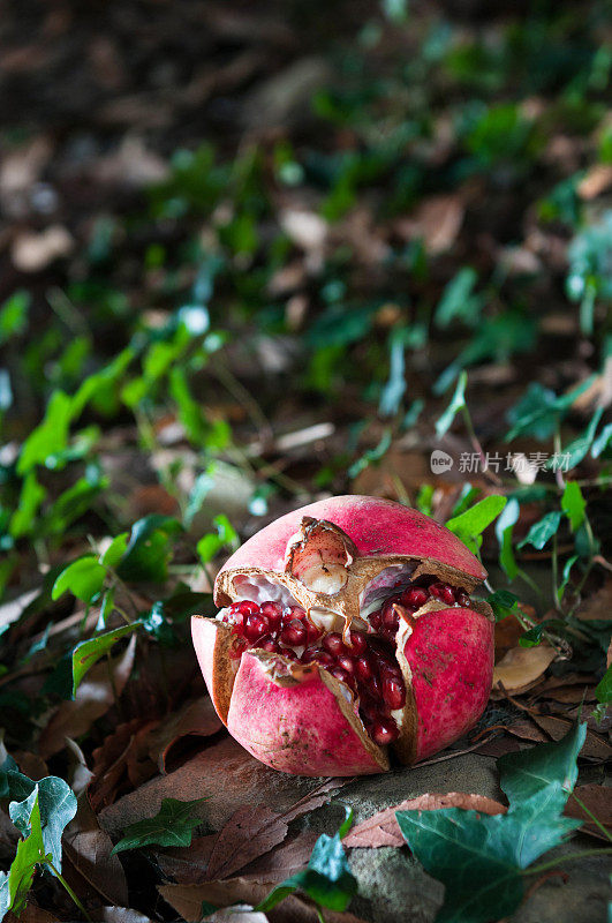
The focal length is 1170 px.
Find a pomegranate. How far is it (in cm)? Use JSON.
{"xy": [348, 639], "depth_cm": 35.2}
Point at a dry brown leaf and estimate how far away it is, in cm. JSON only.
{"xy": [210, 786], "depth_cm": 37.6}
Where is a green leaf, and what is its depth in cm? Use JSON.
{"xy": [320, 876], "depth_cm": 30.2}
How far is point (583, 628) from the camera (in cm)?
40.1
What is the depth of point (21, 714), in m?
0.424
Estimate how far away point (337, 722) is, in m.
0.333
